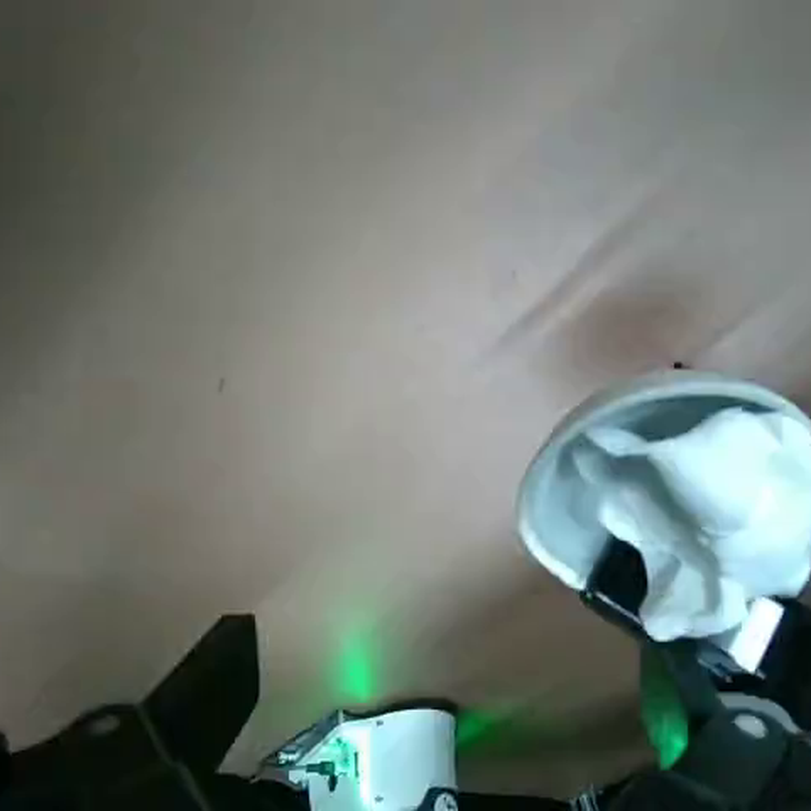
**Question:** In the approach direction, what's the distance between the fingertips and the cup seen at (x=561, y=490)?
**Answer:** 10.9 centimeters ahead.

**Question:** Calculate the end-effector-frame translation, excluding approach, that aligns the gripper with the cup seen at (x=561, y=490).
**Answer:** Jog 3.6 centimeters right and 0.7 centimeters up.

